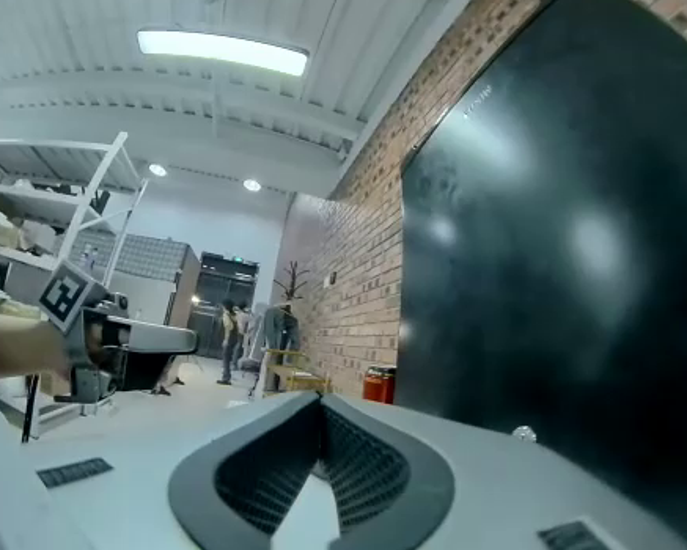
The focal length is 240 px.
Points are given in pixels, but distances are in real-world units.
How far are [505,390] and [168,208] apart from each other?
5186 mm

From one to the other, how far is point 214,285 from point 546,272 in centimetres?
517.1

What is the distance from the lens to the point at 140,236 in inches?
89.07

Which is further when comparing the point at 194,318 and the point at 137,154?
the point at 194,318

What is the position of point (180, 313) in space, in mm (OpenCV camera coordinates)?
(-1975, 469, 2490)

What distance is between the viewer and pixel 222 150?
1.959 m

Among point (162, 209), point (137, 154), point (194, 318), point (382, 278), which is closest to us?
point (382, 278)

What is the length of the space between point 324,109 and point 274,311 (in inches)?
77.08

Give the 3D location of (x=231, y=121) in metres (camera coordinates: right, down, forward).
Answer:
(-1.103, -1.553, 2.001)

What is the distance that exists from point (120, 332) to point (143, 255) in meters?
2.940

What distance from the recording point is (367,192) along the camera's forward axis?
5.097 ft

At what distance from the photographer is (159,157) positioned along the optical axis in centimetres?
203.8

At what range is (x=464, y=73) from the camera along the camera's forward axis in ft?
2.550

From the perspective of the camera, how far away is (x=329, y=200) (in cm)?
244.5

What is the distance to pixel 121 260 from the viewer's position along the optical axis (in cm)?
213.6

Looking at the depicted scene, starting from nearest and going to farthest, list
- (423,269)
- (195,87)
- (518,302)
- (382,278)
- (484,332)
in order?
(518,302) < (484,332) < (423,269) < (382,278) < (195,87)

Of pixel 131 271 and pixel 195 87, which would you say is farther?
pixel 131 271

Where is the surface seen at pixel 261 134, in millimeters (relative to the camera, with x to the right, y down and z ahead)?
(-803, -1416, 2096)

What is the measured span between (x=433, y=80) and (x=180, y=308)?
3155mm

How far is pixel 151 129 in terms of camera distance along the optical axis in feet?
5.667

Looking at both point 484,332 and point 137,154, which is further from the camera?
point 137,154

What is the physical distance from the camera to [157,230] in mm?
3696

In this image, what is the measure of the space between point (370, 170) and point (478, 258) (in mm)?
1534
